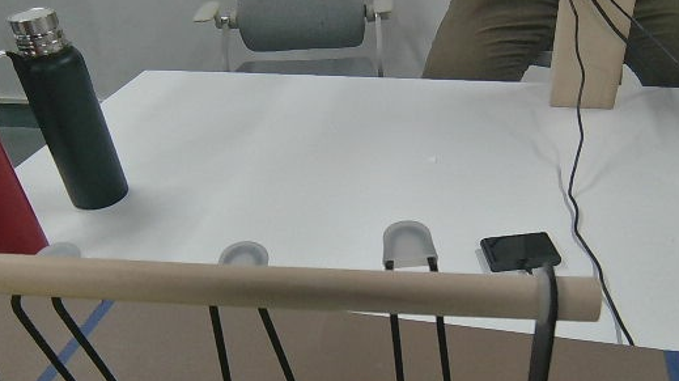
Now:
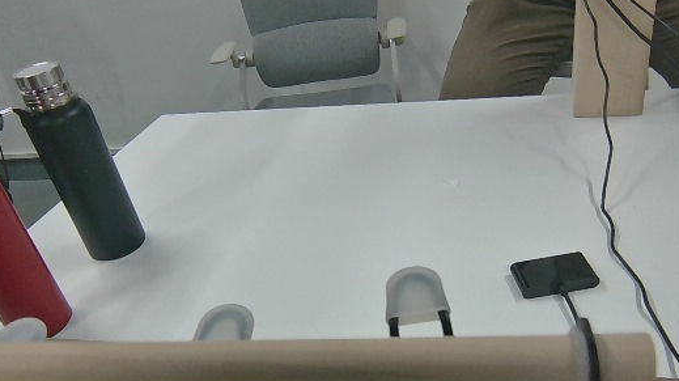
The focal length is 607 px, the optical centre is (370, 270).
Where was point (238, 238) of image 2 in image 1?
[221, 197]
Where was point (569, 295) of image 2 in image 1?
[533, 271]
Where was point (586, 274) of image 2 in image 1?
[550, 253]
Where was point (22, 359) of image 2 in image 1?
[76, 270]
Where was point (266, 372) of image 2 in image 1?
[288, 291]
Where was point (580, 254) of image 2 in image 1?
[545, 234]
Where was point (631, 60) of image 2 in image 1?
[607, 56]
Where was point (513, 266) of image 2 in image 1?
[483, 241]
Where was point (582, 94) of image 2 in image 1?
[559, 85]
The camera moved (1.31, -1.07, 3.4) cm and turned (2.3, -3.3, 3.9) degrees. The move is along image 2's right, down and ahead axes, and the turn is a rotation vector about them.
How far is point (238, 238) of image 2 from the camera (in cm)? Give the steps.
Same point in image 1: (221, 197)
Lens distortion: small
With the camera's turn undone = (221, 197) rotated by (-2.3, 3.3, -3.9) degrees = (254, 231)
Shift in x = 254 - 238 = 16 px
Pixels from centre = 254 - 370 = -116 px
Depth = (focal length · move right - pixels from centre · move ahead) / shift = (607 · 1.31 - (-116) · 3.4) / 16 = (795.17 - (-394.4)) / 16 = 1189.57 / 16 = 74.3 cm
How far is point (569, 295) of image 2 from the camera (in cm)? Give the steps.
Same point in image 1: (533, 271)
Lens distortion: small
With the camera's turn undone = (533, 271) rotated by (-2.3, 3.3, -3.9) degrees = (572, 283)
Shift in y = 283 - 295 = -12 px
Pixels from centre = 283 - 270 = 13 px
Depth = (focal length · move down - pixels from centre · move ahead) / shift = (607 · (-1.07) - 13 · 3.4) / (-12) = (-649.49 - 44.2) / (-12) = -693.69 / (-12) = 57.8 cm
